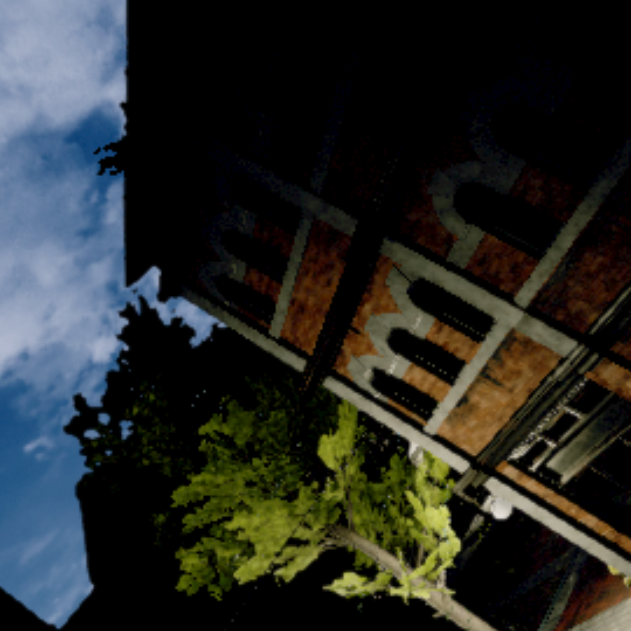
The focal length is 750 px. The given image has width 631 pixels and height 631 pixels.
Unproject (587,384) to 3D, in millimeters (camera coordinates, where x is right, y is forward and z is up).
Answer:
(3244, 9713, -933)

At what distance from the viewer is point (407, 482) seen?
15.1 metres

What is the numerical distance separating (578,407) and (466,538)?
78.3 feet

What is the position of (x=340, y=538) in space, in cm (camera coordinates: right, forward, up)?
(42, 1357, -418)

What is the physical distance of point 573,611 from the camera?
14638 mm

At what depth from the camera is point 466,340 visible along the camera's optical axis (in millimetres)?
10077

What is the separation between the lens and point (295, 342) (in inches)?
469

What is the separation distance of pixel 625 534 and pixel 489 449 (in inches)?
85.7

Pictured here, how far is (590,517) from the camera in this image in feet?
35.9

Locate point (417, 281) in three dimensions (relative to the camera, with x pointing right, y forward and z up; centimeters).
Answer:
(124, 1014, 35)

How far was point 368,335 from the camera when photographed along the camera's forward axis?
10959 mm

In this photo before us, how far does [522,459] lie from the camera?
1115 cm

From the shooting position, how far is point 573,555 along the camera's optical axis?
16923 mm

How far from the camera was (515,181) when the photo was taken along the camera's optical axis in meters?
8.40
